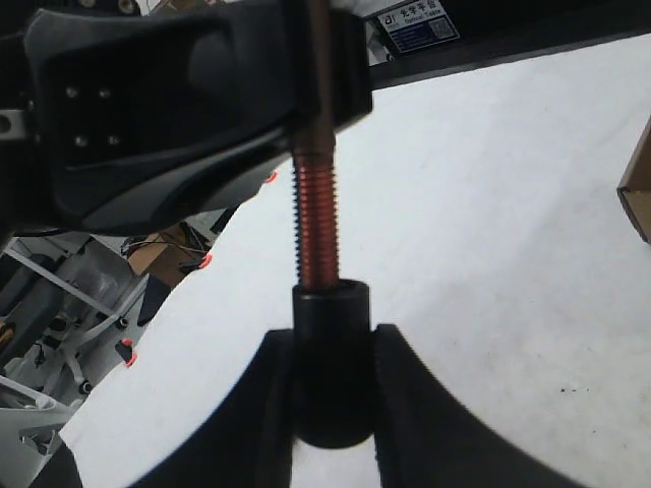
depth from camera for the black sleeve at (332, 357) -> About 0.106 m
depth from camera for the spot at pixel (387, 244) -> About 0.453 m
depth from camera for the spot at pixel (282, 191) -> About 0.665 m
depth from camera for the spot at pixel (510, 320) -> About 0.325 m
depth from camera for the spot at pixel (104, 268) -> About 2.318 m
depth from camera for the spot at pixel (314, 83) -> About 0.108 m
